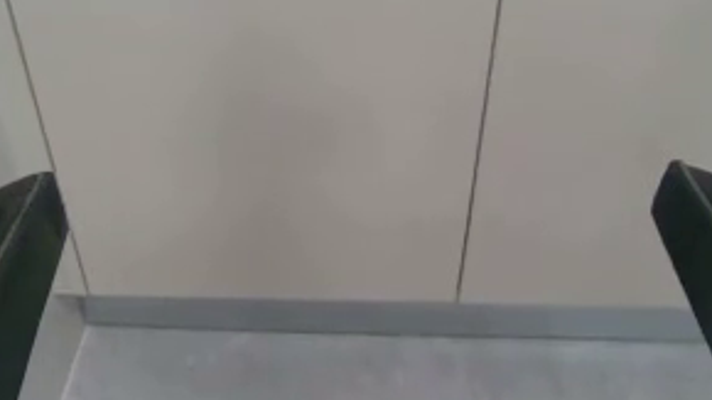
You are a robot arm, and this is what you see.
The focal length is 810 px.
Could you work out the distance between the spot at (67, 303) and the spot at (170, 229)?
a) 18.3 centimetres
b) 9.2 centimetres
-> a
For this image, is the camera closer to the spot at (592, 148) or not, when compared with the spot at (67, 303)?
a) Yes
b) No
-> a
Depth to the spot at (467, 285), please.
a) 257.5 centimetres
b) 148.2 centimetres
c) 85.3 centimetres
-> c
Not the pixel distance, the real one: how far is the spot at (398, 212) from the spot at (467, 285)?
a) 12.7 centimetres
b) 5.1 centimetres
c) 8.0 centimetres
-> a
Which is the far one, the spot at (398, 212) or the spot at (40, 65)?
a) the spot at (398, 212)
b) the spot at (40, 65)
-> a
